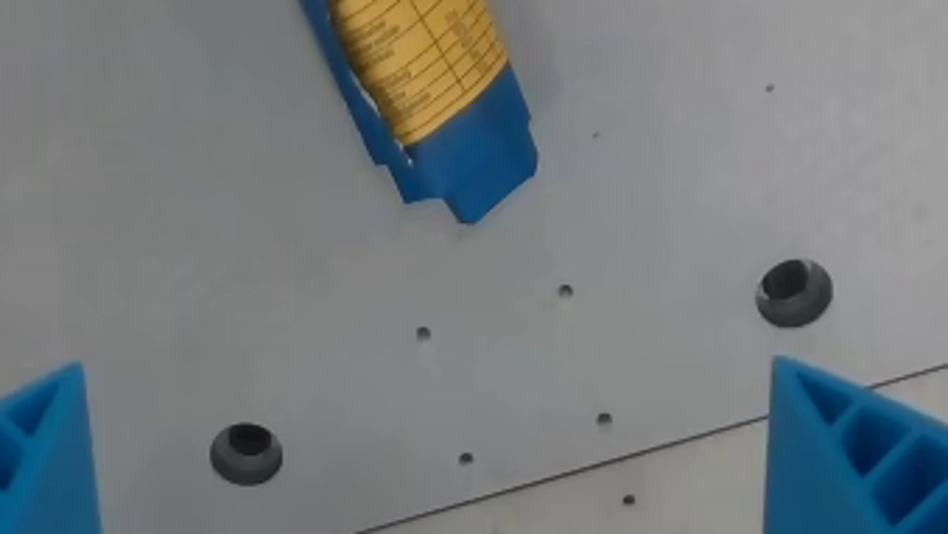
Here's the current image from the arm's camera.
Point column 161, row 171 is 0.00 m above the table.
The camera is 0.38 m above the table.
